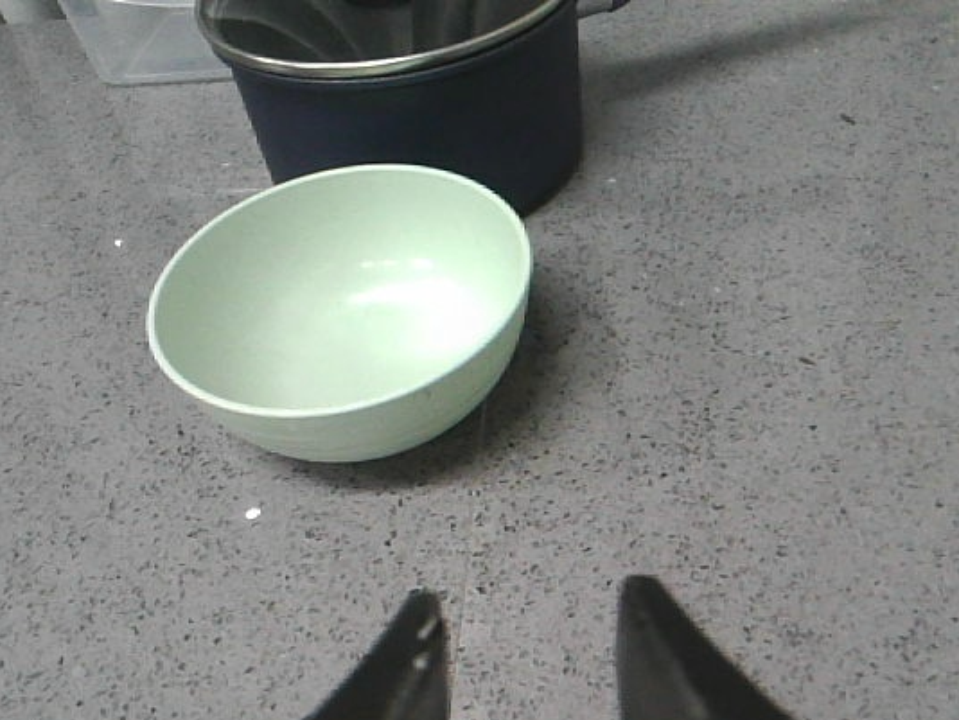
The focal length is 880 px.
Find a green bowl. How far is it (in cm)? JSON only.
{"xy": [343, 313], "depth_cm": 37.0}
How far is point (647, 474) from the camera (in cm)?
30.9
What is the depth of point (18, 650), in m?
0.287
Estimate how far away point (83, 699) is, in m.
0.273
